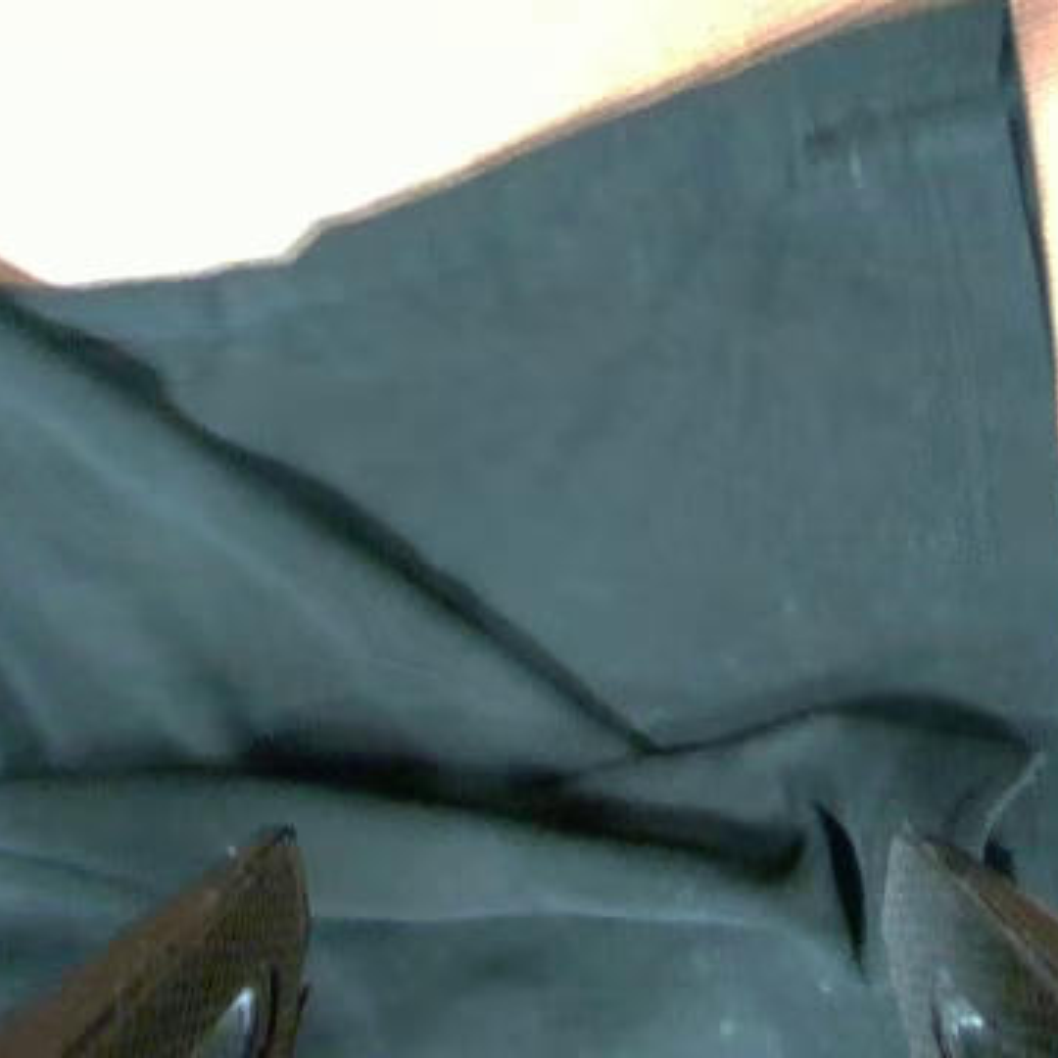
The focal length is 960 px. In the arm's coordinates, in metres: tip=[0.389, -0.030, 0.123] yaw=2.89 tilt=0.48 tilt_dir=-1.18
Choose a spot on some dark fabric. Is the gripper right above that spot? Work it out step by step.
Dark fabric: pixel (486, 545)
Going straight down, the gripper lands at: (793, 650)
Gap right in the image ≈ -0.080 m
Gap up in the image ≈ 0.022 m
Image right, in the arm's axes = (cos(yaw), sin(yaw)) = (cos(2.89), sin(2.89)) = (-0.969, 0.249)
Image up, in the arm's axes = (-sin(yaw), cos(yaw)) = (-0.249, -0.969)
Move = gap right × image right + gap up × image up = -0.080 × (-0.969, 0.249) + 0.022 × (-0.249, -0.969) = (0.072, -0.041) m
Target = tip + move = (0.389, -0.030) + (0.072, -0.041) = (0.461, -0.071) m
Distance to move = √(0.072² + (-0.041)²) = 0.083 m
Lined up (within 0.02 m)? 0.083 ≥ 0.02, so no
